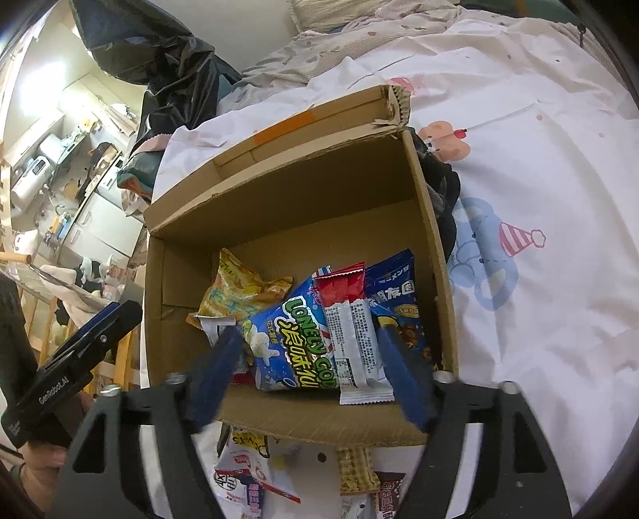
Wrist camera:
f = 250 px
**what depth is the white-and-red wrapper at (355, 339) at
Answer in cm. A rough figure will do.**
Roughly 16 cm

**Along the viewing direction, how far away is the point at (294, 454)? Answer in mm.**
Roughly 188 mm

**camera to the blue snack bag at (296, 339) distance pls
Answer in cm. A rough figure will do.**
Roughly 18 cm

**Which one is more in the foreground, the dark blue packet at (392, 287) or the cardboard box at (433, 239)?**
The cardboard box

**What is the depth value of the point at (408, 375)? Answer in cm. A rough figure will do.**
Roughly 8 cm

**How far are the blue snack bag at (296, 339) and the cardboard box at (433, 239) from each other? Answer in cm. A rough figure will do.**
Roughly 12 cm

